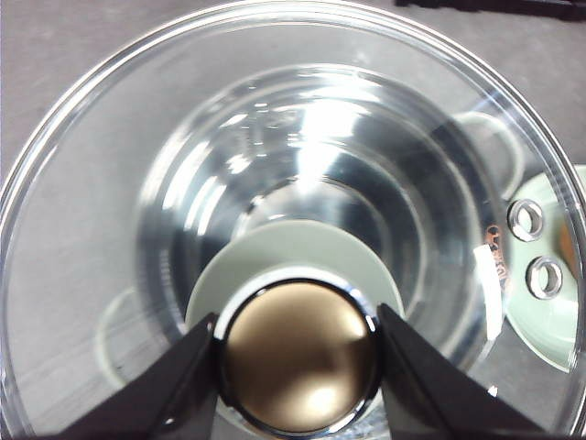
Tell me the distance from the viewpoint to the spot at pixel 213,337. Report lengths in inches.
3.6 in
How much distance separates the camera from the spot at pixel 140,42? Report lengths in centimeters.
15.7 cm
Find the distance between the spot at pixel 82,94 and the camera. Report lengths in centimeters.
15.5 cm
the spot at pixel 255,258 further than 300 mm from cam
no
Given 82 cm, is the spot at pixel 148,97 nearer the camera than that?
yes
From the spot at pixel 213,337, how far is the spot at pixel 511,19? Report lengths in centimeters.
51.1 cm
